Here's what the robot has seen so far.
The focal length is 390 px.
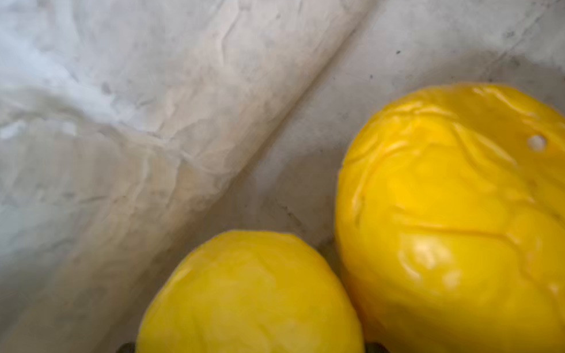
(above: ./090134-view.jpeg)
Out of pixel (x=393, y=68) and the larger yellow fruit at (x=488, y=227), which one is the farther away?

Pixel (x=393, y=68).

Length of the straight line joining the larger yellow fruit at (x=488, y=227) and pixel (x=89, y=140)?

8.0 cm.

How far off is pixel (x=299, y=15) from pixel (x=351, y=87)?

5.0 cm.

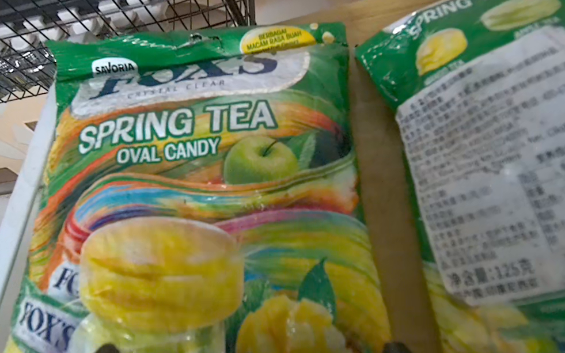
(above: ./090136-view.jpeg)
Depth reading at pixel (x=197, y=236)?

11.8 cm.

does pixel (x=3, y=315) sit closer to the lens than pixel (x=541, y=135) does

Nope.

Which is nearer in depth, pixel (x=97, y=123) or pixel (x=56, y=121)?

Pixel (x=97, y=123).

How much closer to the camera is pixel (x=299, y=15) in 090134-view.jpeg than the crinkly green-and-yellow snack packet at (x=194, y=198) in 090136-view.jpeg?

3.2 cm.

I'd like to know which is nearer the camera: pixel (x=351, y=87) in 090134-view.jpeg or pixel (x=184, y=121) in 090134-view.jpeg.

Pixel (x=184, y=121) in 090134-view.jpeg.

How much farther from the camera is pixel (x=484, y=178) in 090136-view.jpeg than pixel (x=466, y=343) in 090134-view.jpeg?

2.6 cm.

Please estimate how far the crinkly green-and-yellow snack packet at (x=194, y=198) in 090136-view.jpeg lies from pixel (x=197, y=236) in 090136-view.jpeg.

1.1 cm.

